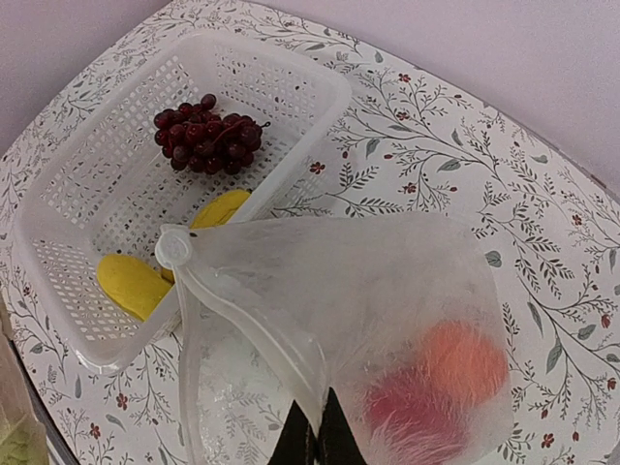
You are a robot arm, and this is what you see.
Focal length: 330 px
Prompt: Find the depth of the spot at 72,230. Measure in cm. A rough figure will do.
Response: It's 36 centimeters away.

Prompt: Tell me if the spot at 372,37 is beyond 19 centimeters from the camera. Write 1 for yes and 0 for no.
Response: 1

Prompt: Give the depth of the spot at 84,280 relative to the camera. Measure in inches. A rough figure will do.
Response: About 12 inches.

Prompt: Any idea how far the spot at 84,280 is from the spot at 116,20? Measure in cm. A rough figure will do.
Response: Around 66 centimeters.

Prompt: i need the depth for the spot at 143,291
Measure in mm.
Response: Approximately 275 millimeters.

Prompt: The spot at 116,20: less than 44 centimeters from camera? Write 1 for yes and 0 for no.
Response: 0

